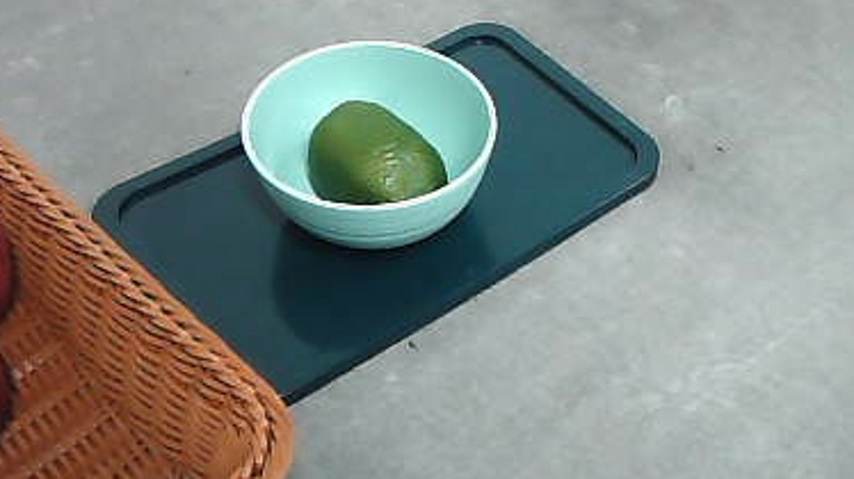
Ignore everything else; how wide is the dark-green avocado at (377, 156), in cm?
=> 6.3
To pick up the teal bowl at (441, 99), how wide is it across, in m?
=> 0.118
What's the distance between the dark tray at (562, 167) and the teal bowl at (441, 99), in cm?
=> 7.8
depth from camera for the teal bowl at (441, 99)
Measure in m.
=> 0.519
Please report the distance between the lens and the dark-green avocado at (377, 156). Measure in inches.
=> 19.2
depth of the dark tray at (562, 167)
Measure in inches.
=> 21.9
